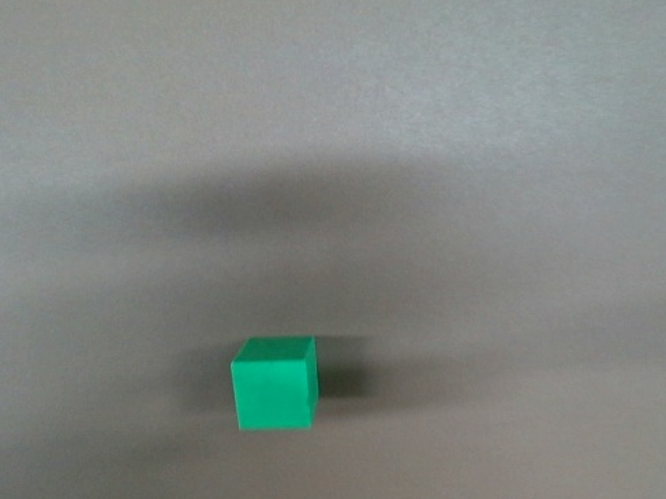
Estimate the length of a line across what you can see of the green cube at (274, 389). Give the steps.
True size ≈ 4.5 cm
Opposite edges: (273, 337), (276, 429)
Size in the image = √((276 - 273)² + (429 - 337)²) = 92 px
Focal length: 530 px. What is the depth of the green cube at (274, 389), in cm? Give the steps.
Distance from the camera = focal length × true size / size in the image = 530 × 4.5 / 92 = 25.9 cm
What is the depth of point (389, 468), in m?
0.297
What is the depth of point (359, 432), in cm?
29.1
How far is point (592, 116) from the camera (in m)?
0.237
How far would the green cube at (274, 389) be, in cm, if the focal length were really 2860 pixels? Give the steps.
Distance from the camera = focal length × true size / size in the image = 2860 × 4.5 / 92 = 139.9 cm
